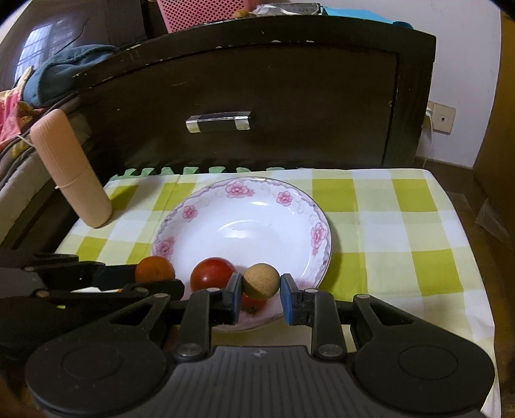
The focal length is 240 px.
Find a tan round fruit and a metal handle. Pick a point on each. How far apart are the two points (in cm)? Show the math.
Tan round fruit: at (261, 282), depth: about 13.3 cm
Metal handle: at (229, 121), depth: about 28.4 cm
Gap across the image: about 16.8 cm
Depth gap = 28.4 - 13.3 = 15.1 cm
Straight-line distance = sqrt(gap across the image^2 + depth gap^2) = sqrt(16.8^2 + 15.1^2) = 22.6 cm
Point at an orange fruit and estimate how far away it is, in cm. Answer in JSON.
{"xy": [153, 269], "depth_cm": 16.6}
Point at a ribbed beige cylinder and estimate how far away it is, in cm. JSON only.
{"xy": [67, 176], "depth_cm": 23.2}
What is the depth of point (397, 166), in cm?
29.1
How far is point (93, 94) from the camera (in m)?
0.288
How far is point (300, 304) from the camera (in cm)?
9.9
